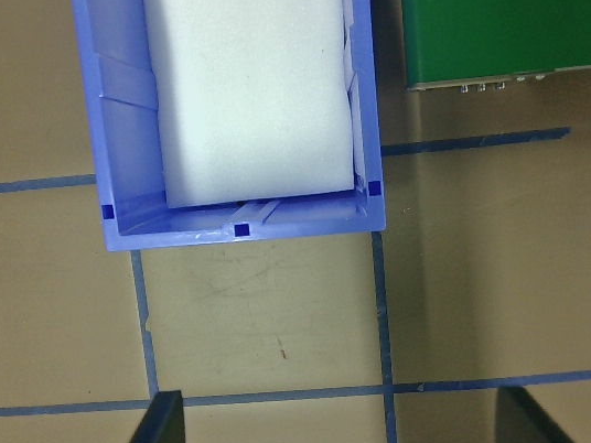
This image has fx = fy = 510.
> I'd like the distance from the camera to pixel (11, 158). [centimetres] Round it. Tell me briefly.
In camera coordinates, pixel (11, 158) has a depth of 51 centimetres.
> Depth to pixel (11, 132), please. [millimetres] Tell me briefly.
Relative to the camera, pixel (11, 132) sits at a depth of 510 millimetres.
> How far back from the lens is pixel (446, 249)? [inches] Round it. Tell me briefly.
From the lens, pixel (446, 249) is about 19 inches away.
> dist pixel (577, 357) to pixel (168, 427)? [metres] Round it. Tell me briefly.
The distance separating pixel (577, 357) and pixel (168, 427) is roughly 0.49 metres.
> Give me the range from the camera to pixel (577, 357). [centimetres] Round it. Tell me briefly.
Pixel (577, 357) lies at roughly 50 centimetres from the camera.
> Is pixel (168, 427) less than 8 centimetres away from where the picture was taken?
No
